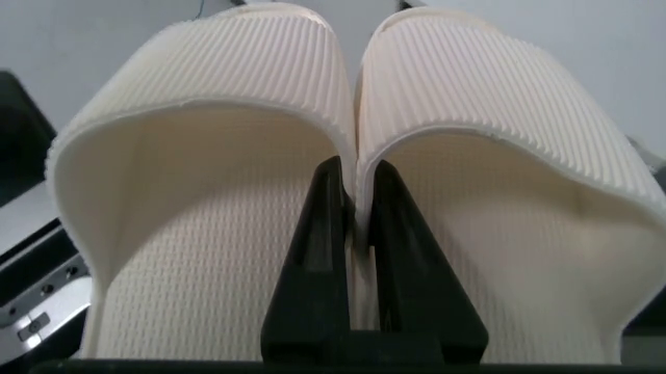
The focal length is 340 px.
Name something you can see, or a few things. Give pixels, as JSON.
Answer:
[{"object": "cream slippers", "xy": [208, 156]}]

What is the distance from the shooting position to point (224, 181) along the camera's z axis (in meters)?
0.152
